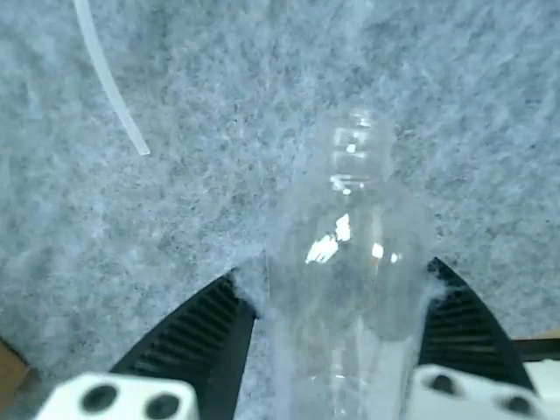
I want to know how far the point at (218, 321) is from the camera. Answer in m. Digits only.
0.101
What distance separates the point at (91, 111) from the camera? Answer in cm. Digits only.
11.0
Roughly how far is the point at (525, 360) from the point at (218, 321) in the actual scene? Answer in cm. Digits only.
12.4
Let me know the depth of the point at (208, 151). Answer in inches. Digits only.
4.6
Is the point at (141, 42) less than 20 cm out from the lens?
yes
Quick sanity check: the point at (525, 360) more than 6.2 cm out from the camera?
yes
